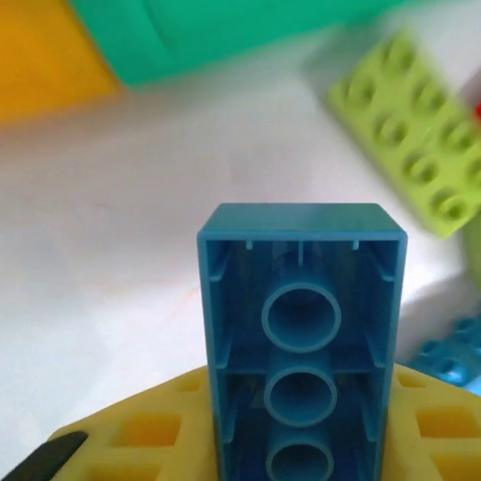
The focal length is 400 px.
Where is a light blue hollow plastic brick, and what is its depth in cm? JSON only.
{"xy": [301, 280], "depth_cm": 7.0}
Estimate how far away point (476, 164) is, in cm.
12.9
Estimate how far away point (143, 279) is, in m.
0.15
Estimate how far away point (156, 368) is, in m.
0.15
